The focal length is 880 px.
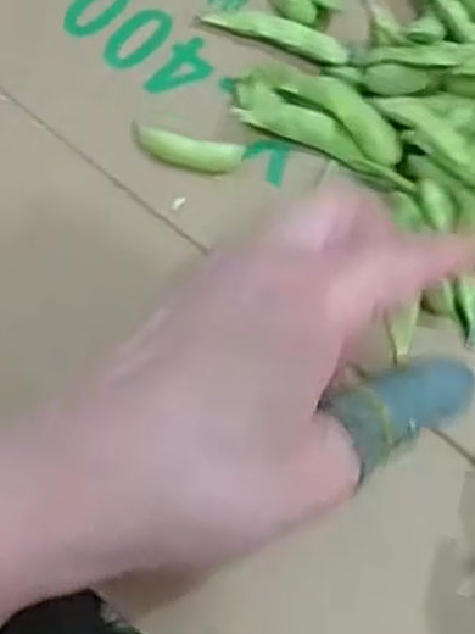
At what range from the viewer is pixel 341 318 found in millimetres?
235

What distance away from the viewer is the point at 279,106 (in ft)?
1.124

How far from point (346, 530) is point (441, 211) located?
0.115 metres

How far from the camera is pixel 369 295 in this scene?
0.241m

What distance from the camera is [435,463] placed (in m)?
0.313

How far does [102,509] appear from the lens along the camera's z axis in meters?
0.214

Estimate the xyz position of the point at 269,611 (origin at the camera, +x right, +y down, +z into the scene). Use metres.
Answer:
(0.009, 0.094, 0.293)

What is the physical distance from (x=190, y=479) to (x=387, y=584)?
0.113m

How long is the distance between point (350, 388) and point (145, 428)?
5.8 centimetres

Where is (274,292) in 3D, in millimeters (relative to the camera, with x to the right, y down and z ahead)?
(9, -7, 233)

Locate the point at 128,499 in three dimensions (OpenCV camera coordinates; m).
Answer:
(-0.027, 0.044, 0.214)

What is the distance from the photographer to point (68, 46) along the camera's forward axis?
1.176 feet

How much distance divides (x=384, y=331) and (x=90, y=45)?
0.193 metres

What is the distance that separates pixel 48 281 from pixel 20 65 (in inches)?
3.75

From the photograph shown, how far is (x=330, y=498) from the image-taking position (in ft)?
0.764

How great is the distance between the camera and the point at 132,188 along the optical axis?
1.122ft

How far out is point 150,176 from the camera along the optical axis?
0.344m
